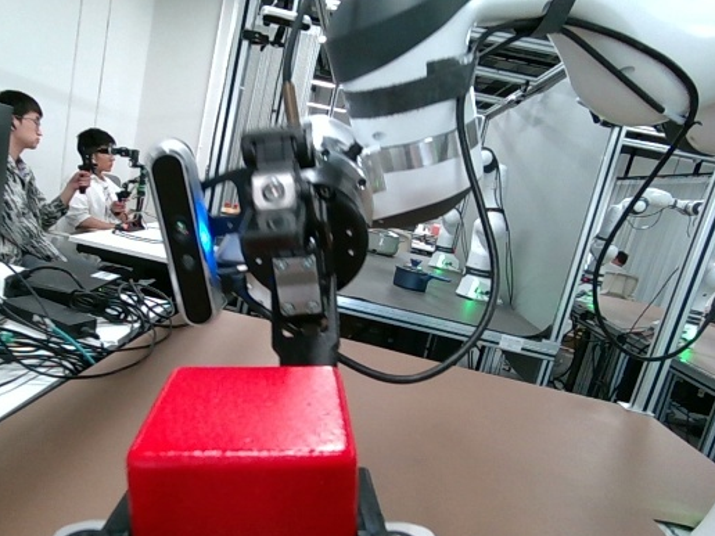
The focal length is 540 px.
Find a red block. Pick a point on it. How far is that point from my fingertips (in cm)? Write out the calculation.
Where the fingertips would meet: at (253, 495), depth ≈ 16.4 cm
Red block: at (244, 453), depth ≈ 11.2 cm
Forward = object depth - fingertip depth = 11.2 - 16.4 = -5.2 cm
Right of the fingertips ≈ 0.1 cm
Down from the fingertips ≈ -2.9 cm
Straight-line distance = √(forward² + right² + down²) = √((-5.2)² + 0.1² + (-2.9)²) = 6.0 cm
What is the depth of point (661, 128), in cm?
45.0
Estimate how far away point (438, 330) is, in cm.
212.6
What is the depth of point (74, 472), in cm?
64.4
